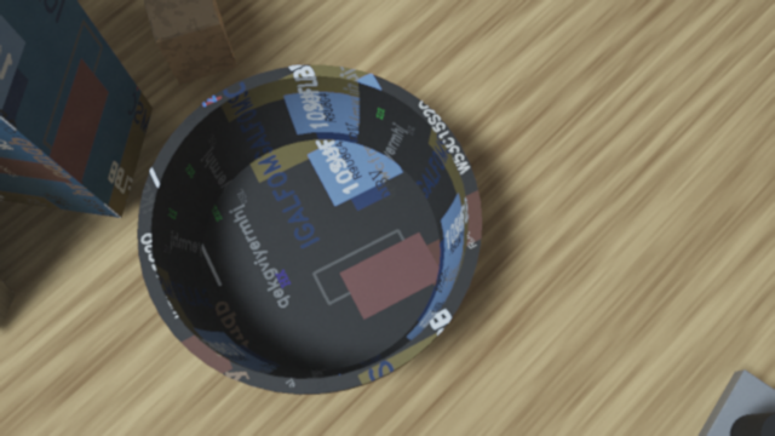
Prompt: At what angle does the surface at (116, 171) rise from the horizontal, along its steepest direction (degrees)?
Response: 90 degrees

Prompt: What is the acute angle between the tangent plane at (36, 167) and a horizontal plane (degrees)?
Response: 90 degrees

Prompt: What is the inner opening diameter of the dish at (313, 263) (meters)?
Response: 0.104 metres

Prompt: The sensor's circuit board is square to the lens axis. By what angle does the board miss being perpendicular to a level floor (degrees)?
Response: 72 degrees

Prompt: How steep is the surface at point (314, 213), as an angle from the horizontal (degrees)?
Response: 0 degrees

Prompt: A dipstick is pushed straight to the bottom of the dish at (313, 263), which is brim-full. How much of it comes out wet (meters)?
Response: 0.040 metres

